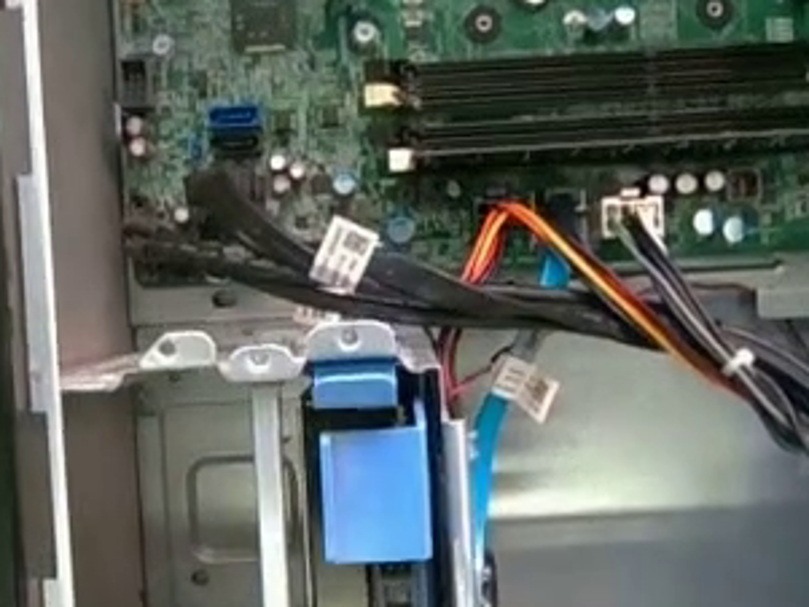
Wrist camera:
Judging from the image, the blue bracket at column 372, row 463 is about 4cm long.
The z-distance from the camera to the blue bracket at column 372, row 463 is 21cm.
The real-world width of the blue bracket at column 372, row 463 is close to 2cm.
